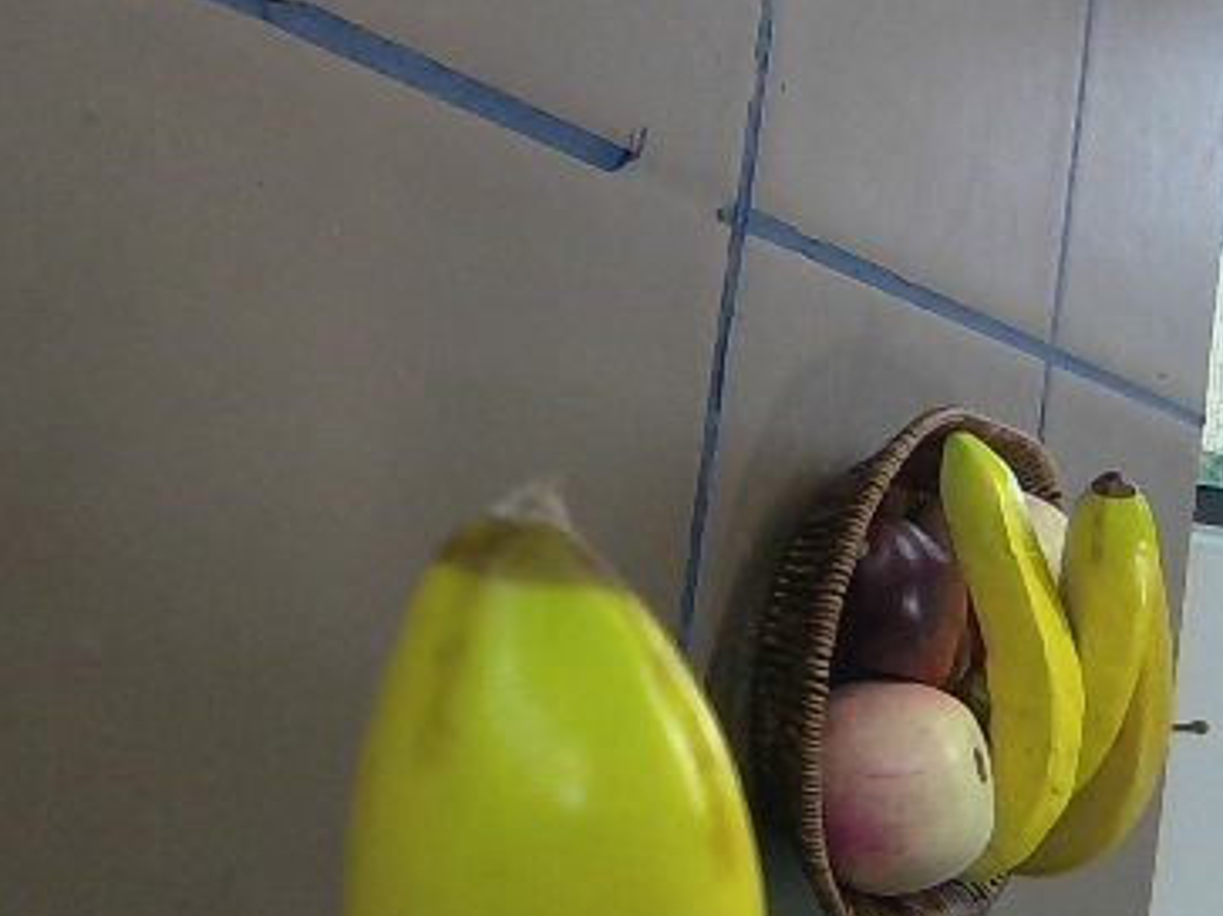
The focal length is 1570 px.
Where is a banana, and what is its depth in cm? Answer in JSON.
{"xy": [1036, 678], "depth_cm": 64.1}
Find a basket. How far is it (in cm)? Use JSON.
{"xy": [796, 628], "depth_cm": 60.6}
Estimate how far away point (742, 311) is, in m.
0.610
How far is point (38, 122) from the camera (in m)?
0.346
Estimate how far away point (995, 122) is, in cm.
81.9
